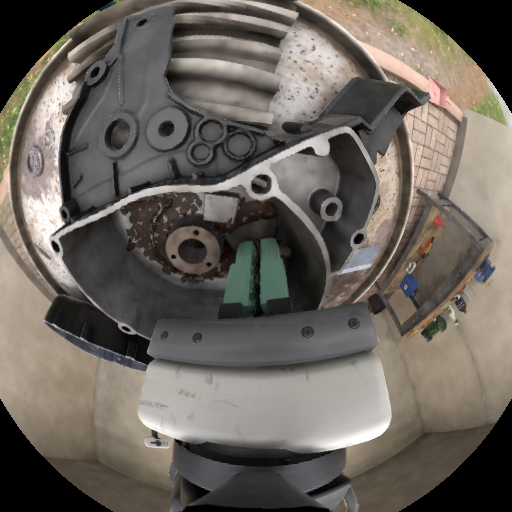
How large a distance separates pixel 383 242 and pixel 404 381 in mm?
3214

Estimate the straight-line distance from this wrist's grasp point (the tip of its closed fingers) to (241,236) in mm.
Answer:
26

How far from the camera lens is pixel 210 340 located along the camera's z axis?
62 millimetres

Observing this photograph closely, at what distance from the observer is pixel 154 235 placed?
0.145 m

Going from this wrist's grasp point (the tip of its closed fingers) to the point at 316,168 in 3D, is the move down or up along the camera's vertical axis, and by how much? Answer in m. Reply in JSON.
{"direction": "up", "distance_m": 0.055}

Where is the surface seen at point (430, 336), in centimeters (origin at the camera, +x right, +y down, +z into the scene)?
(217.3, 100.3, 125.3)

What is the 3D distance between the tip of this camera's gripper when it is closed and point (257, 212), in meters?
0.044

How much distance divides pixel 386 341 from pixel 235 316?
330.2 cm

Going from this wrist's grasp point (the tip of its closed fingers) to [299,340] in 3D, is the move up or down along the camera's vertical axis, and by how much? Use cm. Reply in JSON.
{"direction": "down", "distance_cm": 2.6}

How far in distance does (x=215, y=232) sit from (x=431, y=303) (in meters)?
1.972

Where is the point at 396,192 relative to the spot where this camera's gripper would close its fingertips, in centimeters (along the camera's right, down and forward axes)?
(16.2, -7.8, 2.2)

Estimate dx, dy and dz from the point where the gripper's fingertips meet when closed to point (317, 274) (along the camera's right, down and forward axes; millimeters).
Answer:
(36, 9, -20)

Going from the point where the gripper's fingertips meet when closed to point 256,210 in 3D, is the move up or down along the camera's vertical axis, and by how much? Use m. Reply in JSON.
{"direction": "up", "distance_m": 0.042}

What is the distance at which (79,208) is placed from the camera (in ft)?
0.246

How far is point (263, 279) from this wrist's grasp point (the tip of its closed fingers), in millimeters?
42

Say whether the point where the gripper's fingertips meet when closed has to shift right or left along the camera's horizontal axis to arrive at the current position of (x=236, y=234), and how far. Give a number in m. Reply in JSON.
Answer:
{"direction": "left", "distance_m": 0.020}

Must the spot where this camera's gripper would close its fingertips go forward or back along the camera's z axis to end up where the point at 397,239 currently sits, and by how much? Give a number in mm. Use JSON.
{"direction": "forward", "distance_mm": 58}

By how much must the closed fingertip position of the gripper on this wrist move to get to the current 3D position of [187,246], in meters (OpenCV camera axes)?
(-0.070, -0.012, 0.030)

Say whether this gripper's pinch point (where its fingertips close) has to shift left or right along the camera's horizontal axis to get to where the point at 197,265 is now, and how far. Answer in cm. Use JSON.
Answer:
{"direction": "left", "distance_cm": 5.6}

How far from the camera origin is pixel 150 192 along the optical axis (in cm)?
5.8
